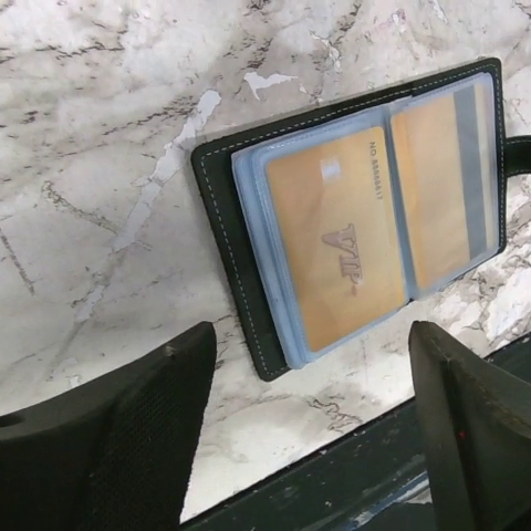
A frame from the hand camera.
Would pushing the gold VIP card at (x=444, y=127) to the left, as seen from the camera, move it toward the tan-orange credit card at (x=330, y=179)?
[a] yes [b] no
[a]
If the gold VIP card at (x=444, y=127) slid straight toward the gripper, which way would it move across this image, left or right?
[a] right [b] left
[b]
